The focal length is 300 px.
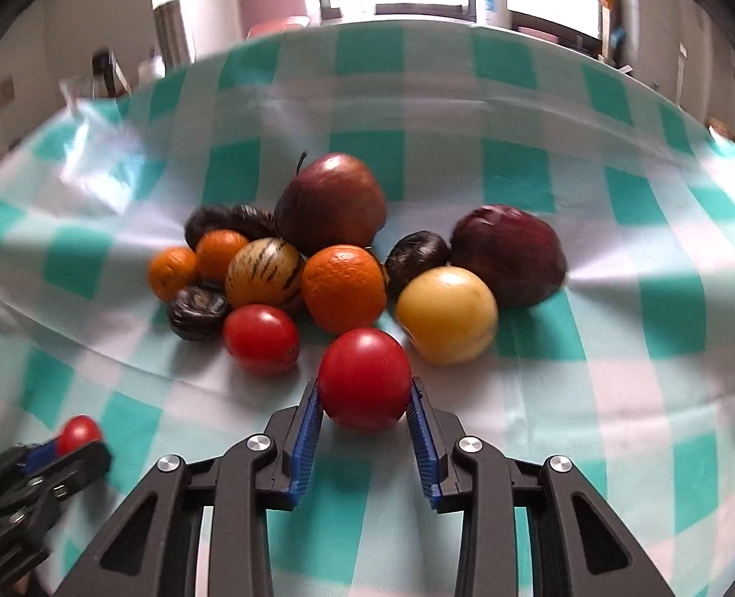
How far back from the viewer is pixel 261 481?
6.3 cm

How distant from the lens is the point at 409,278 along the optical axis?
0.513ft

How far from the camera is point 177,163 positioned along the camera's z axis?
218 millimetres

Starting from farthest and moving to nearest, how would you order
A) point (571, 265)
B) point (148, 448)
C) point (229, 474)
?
point (571, 265), point (148, 448), point (229, 474)

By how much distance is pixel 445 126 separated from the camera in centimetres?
19.0

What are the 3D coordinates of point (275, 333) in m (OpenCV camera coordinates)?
(-0.040, 0.015, 0.127)

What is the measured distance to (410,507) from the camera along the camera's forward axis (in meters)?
0.097

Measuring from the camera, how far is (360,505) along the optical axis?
0.099 meters

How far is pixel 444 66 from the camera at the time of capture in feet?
0.598

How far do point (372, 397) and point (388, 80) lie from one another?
0.728 ft

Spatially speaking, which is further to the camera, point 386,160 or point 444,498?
point 386,160

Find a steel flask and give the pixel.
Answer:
(170, 30)

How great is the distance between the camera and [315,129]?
0.661ft

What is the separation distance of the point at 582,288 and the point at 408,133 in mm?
161

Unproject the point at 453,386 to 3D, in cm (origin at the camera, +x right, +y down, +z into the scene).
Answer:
(4.0, 4.1, 13.4)

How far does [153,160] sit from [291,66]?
0.524 ft

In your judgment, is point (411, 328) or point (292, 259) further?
point (292, 259)

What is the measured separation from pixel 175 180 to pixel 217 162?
0.048 m
